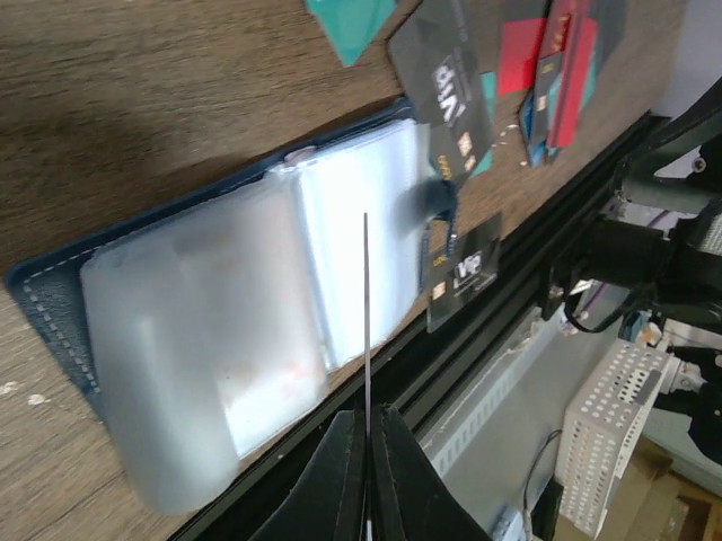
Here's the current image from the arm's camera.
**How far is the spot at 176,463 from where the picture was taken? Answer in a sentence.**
The depth of the spot at 176,463 is 138 mm.

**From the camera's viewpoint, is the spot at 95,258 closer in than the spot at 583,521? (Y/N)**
Y

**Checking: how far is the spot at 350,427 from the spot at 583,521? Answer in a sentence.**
The Euclidean distance from the spot at 350,427 to the spot at 583,521 measures 848 mm.

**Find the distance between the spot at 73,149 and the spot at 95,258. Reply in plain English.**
Straight-line distance, the spot at 73,149 to the spot at 95,258: 28 mm.

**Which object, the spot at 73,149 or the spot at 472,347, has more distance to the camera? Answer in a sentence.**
Between the spot at 472,347 and the spot at 73,149, the one that lies farther from the camera is the spot at 472,347.

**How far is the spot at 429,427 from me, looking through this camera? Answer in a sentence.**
The photo places the spot at 429,427 at a depth of 306 mm.

